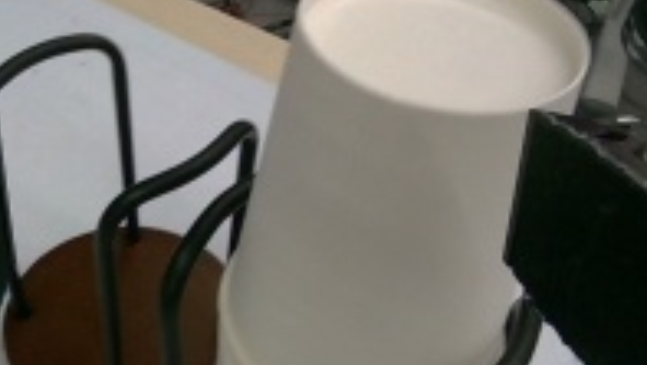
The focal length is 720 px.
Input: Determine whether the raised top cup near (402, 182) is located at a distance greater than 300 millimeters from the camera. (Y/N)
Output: N.
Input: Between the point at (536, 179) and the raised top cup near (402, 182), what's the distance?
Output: 31 millimeters.
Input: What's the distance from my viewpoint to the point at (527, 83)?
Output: 137 millimeters.
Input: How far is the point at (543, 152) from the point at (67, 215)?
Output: 303 millimeters.
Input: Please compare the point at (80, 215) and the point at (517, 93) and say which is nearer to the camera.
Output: The point at (517, 93).
